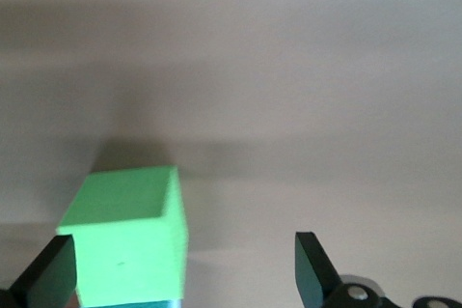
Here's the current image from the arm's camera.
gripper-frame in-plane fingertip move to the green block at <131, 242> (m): left by 0.03, down by 0.02
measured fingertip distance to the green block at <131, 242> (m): 0.06
